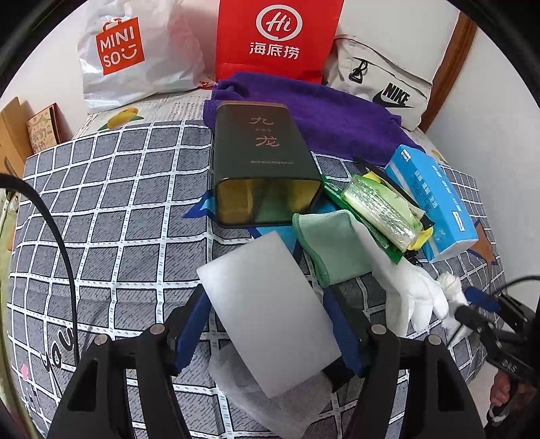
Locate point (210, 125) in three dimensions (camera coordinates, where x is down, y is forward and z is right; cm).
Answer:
(-12.5, 20.6, -6.3)

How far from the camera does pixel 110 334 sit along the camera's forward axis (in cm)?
11.1

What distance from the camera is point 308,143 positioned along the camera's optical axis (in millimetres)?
241

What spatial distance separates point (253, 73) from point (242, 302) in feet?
1.35

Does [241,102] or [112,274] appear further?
[241,102]

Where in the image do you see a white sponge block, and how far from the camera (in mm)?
[267, 314], 97 mm

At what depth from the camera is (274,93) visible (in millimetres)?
332

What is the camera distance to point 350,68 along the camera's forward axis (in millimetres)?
316

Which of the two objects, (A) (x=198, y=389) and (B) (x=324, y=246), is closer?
(A) (x=198, y=389)

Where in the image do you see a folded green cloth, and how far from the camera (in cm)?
(331, 247), 16.8 cm

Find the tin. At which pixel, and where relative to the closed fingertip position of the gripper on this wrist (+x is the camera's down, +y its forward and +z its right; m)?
[263,162], offset (-0.085, 0.008, -0.001)

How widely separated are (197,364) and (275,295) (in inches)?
3.07

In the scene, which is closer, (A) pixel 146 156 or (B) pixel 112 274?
(B) pixel 112 274

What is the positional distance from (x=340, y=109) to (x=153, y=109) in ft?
1.17

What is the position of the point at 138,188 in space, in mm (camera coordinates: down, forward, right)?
(-48, 181, -132)

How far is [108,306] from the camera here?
4.76 inches

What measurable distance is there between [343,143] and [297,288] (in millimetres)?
217

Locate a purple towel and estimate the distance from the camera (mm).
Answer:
[324, 115], 317 mm

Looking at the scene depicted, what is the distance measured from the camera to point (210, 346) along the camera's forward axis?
0.389ft

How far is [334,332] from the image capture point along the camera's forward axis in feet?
0.28

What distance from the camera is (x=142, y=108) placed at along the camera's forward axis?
0.27 m
